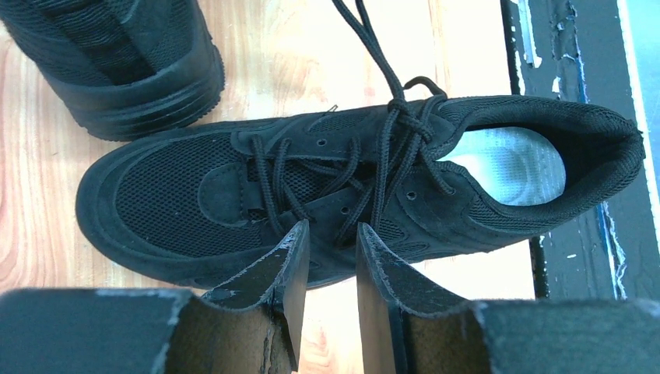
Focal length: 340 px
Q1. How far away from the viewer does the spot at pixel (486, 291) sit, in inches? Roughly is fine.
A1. 10in from the camera.

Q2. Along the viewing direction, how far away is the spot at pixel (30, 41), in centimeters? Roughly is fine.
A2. The camera is 13cm from the spot at pixel (30, 41).

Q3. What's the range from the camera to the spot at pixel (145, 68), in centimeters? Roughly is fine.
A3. Roughly 15cm.

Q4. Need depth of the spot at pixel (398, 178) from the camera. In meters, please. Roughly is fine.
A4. Roughly 0.14m.

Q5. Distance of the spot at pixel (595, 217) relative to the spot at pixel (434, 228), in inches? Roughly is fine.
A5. roughly 9in

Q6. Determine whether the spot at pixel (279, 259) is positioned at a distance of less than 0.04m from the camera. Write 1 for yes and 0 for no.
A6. 0

